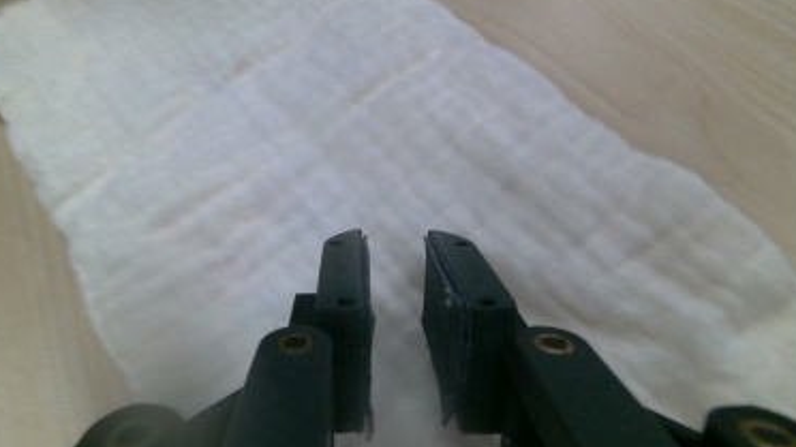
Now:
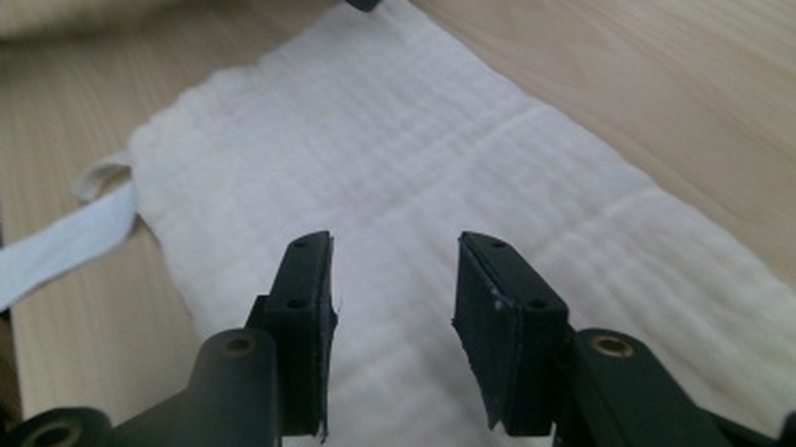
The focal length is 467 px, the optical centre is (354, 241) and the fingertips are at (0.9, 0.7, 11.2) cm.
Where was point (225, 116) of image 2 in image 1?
[82, 4]
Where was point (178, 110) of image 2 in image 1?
[31, 1]
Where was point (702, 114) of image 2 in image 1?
[603, 23]
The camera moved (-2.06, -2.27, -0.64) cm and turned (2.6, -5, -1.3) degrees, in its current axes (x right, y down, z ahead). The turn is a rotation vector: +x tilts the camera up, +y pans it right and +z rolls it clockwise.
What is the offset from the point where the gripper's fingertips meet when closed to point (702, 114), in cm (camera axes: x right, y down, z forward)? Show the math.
Match in image 1: (603, 23)
Lens distortion: small
Without the rotation = (603, 23) rotated by (-2.6, 5, 1.3) degrees = (657, 44)
Parallax in y = 44 - 114 = -70 px
Pixels from centre = 44 - 241 = -197 px
Depth = (focal length * move down - pixels from centre * move ahead) / parallax = (467 * (-2.27) - (-197) * (-0.64)) / (-70) = (-1060.09 - 126.08) / (-70) = -1186.17 / (-70) = 16.9 cm
Right of the camera ~ 12.7 cm
Down from the camera ~ -4.7 cm
Offset = (right, down, depth) - fingertips = (12.7, -4.7, 16.9) - (0.9, 0.7, 11.2) = (11.8, -5.4, 5.7) cm
Is that point where the fingertips would close? no
